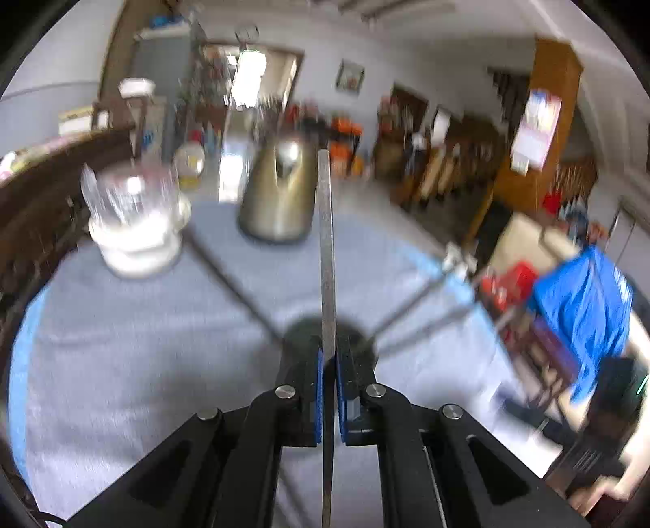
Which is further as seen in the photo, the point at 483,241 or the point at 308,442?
the point at 483,241

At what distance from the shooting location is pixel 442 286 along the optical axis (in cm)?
52.1

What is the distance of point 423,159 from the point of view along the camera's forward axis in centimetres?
273.6

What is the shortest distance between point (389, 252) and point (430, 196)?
292.8 centimetres

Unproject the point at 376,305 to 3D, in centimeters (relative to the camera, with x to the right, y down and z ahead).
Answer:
(9.1, 4.7, 43.0)

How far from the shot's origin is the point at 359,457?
215 millimetres

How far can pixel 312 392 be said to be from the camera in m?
0.08

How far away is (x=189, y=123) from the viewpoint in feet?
8.60

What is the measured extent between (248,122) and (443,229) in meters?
3.77

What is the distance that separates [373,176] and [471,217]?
229.2 centimetres

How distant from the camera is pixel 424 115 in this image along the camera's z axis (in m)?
4.21

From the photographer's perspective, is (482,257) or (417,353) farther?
(482,257)

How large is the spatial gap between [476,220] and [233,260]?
7.384ft

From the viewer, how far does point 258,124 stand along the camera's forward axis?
3846 millimetres

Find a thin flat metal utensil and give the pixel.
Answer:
(326, 252)

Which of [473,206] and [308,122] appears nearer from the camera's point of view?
[473,206]

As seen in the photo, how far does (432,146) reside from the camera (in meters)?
2.57

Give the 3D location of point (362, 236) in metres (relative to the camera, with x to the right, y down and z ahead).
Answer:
(0.099, -0.109, 0.640)
